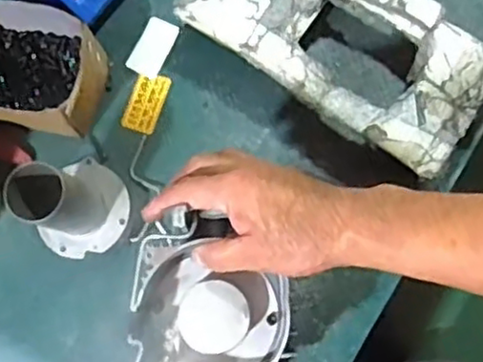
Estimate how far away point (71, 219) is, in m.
0.591
